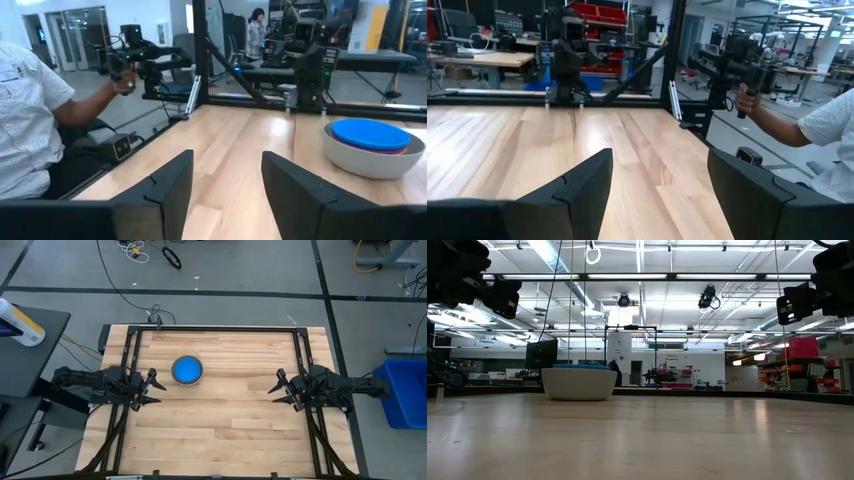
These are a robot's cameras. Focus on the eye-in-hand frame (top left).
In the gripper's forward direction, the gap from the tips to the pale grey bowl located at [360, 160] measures 23.4 cm.
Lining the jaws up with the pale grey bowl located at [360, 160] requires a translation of 25.0 cm to the right and 14.2 cm down.
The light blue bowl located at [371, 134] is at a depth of 40.0 cm.
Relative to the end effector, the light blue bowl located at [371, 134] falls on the right.
